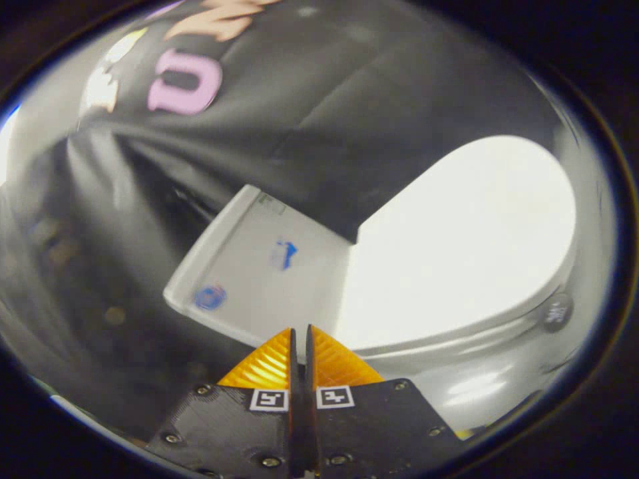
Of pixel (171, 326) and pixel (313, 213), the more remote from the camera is pixel (313, 213).
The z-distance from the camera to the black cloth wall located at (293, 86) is 45.6cm.
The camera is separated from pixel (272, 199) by 49.6cm.
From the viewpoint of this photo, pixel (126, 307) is 45.6cm away.
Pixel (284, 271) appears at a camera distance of 39.3cm.
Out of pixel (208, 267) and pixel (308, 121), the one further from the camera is pixel (308, 121).
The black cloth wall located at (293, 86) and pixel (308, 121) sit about 13.2cm from each other.
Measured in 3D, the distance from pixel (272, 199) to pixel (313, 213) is 33.7cm.
